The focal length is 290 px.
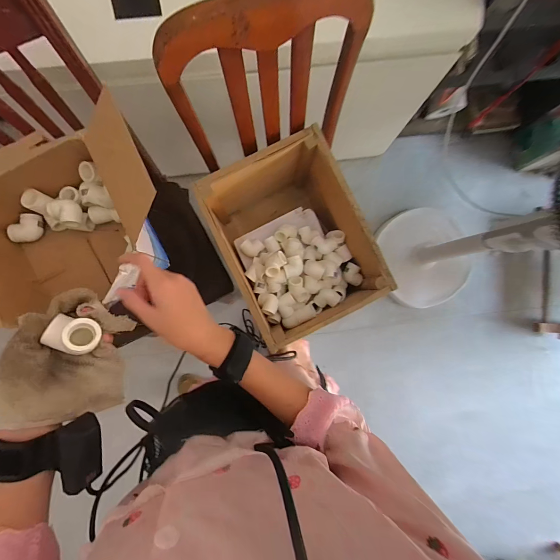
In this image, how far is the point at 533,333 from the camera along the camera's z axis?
4.664 feet

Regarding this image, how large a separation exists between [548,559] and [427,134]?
5.552 ft

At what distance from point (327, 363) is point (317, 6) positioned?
1423 mm

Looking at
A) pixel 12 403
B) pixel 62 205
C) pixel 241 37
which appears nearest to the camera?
pixel 12 403

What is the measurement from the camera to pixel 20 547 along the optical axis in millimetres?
255

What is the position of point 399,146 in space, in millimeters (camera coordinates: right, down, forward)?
(613, -686, 1486)

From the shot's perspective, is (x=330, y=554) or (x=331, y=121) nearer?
(x=330, y=554)

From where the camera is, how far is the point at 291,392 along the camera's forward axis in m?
0.317

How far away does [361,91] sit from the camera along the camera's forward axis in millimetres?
925

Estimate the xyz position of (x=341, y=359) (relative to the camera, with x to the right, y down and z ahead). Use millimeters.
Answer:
(315, 410, 1480)

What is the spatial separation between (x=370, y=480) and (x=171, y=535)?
0.495ft

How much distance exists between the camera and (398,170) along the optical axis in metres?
1.524

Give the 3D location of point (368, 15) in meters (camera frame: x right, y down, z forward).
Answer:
(0.128, -0.381, 0.417)

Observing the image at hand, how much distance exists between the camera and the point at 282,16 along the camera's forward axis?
38.1cm

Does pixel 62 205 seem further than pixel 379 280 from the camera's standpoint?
No

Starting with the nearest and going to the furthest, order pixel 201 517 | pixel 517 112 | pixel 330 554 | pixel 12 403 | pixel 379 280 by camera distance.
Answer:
pixel 330 554, pixel 201 517, pixel 12 403, pixel 379 280, pixel 517 112

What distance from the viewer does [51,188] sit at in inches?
20.13

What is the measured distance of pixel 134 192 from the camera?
0.393 meters

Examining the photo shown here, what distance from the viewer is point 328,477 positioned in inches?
8.12

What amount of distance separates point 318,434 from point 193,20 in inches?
19.83

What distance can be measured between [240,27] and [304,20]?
0.095m

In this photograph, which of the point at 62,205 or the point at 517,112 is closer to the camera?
the point at 62,205

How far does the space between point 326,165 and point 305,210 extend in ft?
0.448
